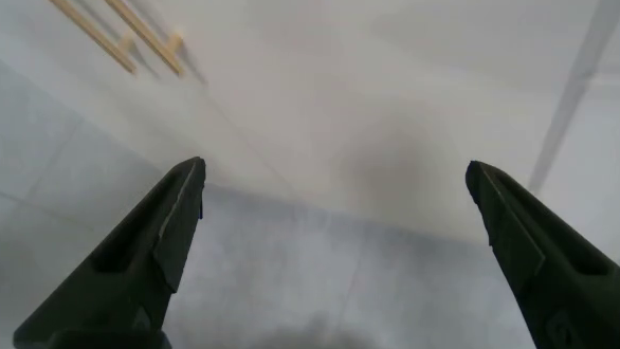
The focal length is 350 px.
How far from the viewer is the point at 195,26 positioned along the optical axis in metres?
0.323

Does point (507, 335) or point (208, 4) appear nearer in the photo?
point (208, 4)

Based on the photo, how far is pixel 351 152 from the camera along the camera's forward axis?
43.7 cm

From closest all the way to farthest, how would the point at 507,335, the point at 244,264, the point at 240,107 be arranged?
the point at 240,107
the point at 507,335
the point at 244,264

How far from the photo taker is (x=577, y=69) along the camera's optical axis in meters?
0.225

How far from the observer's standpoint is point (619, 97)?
0.767 feet

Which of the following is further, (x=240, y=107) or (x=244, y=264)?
(x=244, y=264)

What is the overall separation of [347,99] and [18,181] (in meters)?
0.663

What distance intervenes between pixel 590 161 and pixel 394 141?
6.88 inches

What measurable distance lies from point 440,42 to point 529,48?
0.056 meters

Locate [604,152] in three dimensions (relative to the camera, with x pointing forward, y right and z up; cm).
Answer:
(28.4, 24.4, 1.8)

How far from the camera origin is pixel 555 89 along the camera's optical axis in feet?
0.804

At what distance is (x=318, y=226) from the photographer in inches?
33.64

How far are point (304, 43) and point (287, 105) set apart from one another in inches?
4.11

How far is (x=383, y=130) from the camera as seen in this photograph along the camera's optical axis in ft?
1.210

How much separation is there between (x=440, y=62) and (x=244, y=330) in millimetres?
752

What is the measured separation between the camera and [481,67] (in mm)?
251

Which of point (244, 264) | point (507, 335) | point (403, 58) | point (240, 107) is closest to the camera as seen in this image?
point (403, 58)

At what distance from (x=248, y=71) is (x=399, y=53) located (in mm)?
162

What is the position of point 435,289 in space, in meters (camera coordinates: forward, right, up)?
(0.694, 0.252, -0.231)

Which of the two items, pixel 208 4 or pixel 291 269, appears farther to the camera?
pixel 291 269

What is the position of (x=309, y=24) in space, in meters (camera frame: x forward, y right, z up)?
(0.272, 0.000, 0.117)

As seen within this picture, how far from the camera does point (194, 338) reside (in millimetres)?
848
